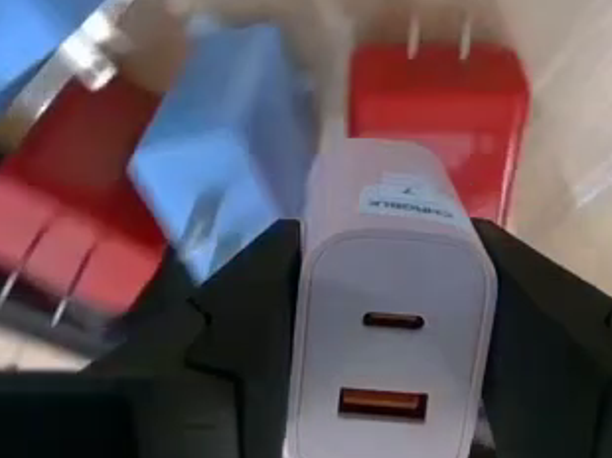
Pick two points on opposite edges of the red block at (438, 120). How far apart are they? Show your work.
Actual size ≈ 4.4 cm
Endpoints: (349, 102), (521, 138)
Size in the image = √((521 - 349)² + (138 - 102)²) = 176 px
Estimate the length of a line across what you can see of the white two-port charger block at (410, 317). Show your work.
Actual size ≈ 2.6 cm
Endpoints: (298, 307), (491, 325)
Size in the image = √((491 - 298)² + (325 - 307)²) = 194 px
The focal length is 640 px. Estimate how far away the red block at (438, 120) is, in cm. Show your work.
Distance from the camera = focal length × actual size / size in the image = 640 × 4.4 / 176 = 16.0 cm
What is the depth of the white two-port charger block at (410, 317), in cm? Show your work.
Distance from the camera = focal length × actual size / size in the image = 640 × 2.6 / 194 = 8.6 cm
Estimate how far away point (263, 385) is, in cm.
7.2
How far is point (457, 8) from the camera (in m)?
0.17
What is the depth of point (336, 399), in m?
0.09
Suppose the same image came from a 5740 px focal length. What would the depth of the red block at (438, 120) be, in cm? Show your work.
Distance from the camera = focal length × actual size / size in the image = 5740 × 4.4 / 176 = 143.5 cm
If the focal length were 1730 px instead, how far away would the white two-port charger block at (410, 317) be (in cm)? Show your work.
Distance from the camera = focal length × actual size / size in the image = 1730 × 2.6 / 194 = 23.2 cm
